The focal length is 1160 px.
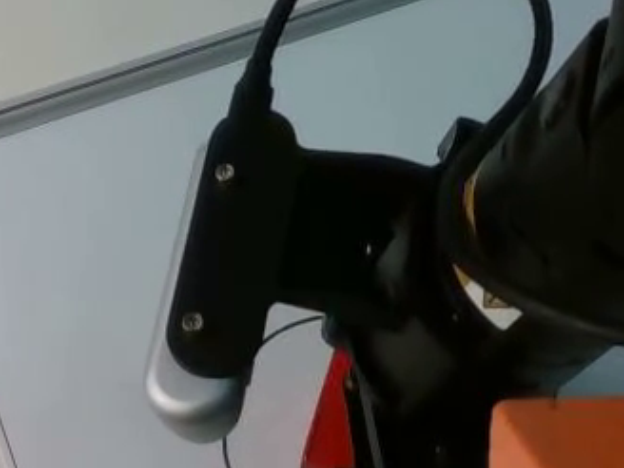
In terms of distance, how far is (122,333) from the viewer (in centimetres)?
46.8

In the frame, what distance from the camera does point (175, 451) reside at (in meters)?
0.445

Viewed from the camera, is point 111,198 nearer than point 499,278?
No

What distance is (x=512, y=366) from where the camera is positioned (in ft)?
0.990

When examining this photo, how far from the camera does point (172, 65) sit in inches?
20.94

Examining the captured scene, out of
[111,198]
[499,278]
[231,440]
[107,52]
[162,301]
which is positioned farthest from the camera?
[107,52]

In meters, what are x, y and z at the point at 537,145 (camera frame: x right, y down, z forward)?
(0.049, -0.019, 0.252)

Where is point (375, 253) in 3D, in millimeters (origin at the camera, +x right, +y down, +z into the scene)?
(17, 5, 315)

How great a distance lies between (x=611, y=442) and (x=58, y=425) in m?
0.354

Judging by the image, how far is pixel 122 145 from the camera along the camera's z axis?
1.678 ft

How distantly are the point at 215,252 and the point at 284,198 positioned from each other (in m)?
0.023

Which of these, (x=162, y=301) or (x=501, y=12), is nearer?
(x=162, y=301)

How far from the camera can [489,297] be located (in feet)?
0.952

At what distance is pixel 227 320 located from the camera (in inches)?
11.33

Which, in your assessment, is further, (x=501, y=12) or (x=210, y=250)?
(x=501, y=12)

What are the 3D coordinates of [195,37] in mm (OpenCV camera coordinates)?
(-54, -91, 545)

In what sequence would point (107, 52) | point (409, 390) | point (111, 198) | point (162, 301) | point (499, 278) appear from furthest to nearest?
1. point (107, 52)
2. point (111, 198)
3. point (409, 390)
4. point (162, 301)
5. point (499, 278)

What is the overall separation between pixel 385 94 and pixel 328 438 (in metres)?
0.190

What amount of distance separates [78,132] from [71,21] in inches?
2.56

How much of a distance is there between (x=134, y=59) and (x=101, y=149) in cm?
5.0

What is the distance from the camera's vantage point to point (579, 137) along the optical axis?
0.233m

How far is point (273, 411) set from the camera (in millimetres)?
452

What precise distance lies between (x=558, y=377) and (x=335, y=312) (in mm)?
62
